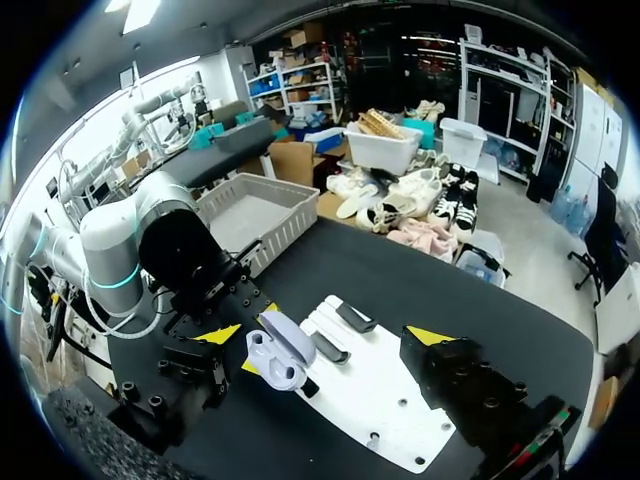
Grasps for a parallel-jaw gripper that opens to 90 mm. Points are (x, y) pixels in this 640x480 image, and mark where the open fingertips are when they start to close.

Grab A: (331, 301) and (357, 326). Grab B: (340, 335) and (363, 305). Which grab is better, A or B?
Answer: B

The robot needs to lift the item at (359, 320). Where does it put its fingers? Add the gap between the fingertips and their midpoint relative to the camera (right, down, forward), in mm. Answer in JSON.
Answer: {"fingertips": [[347, 333], [363, 312]], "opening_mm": 43, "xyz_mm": [48, 110, 310]}

